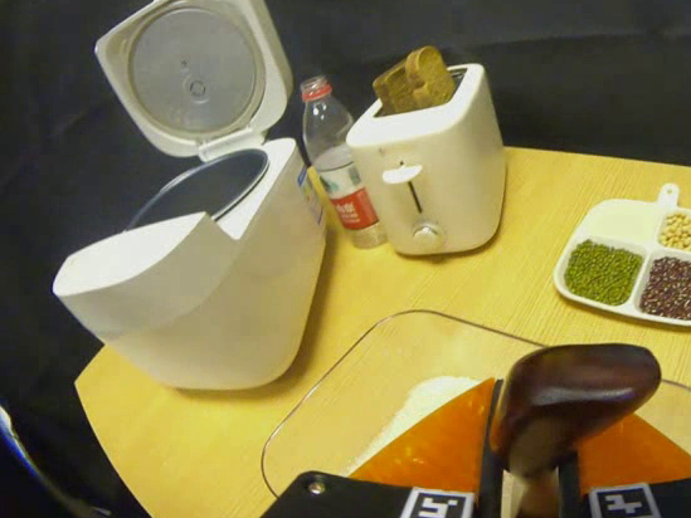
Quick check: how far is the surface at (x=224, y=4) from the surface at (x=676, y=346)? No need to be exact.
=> It comes to 54 centimeters.
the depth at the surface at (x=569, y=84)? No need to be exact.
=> It's 46 centimeters away.
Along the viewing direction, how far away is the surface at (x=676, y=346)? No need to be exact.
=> Close to 23 centimeters.
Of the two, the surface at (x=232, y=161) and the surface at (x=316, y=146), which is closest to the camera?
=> The surface at (x=316, y=146) is in front.
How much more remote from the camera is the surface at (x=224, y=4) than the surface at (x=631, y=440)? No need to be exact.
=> 24 centimeters more distance.
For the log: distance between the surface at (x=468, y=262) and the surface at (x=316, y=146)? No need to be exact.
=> Roughly 21 centimeters in a straight line.
